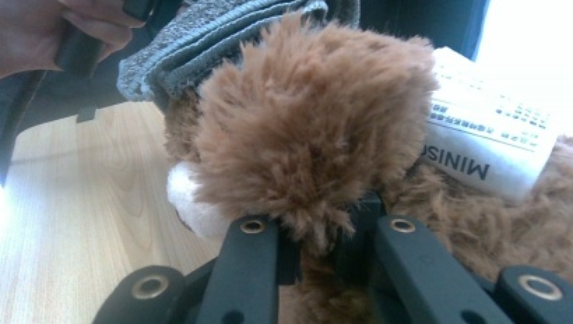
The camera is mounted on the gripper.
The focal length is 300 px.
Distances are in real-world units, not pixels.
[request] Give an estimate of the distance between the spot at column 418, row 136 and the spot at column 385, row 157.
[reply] 1.2 cm
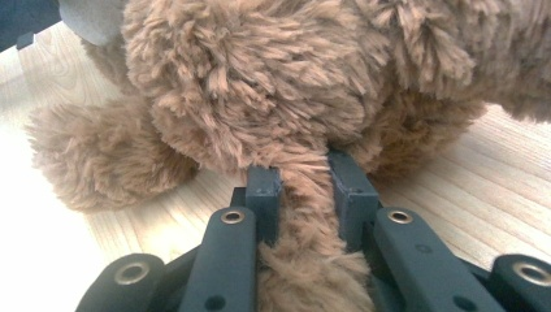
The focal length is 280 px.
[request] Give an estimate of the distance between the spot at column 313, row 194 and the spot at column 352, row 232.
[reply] 1.4 cm
